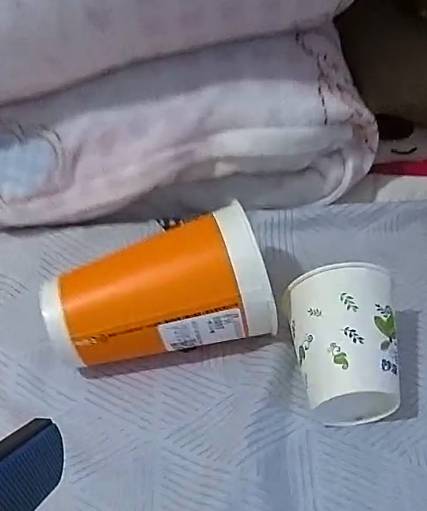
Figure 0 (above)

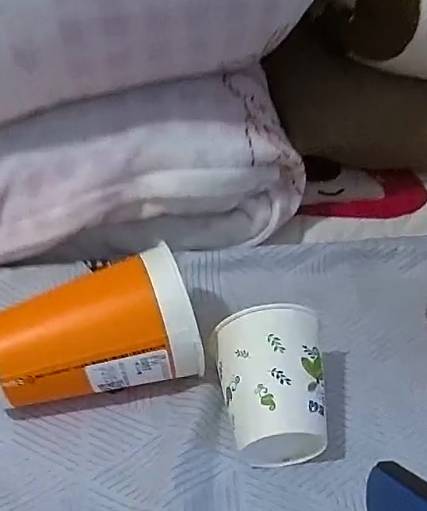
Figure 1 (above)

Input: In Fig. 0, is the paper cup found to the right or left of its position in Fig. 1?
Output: Right.
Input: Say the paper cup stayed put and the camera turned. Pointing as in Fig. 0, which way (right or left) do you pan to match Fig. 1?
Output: Right.
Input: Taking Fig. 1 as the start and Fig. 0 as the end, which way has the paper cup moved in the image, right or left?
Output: Right.
